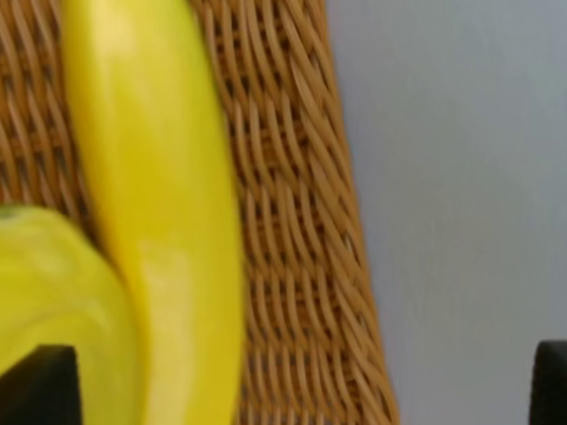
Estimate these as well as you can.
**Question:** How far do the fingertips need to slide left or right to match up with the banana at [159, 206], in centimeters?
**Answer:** Left by 3.4 cm.

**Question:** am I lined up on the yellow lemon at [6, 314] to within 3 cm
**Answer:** Nope.

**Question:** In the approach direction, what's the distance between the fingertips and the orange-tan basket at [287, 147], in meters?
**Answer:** About 0.076 m.

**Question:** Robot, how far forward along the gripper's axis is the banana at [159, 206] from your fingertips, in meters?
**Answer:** About 0.051 m.

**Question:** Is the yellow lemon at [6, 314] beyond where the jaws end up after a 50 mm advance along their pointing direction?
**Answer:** Nope.

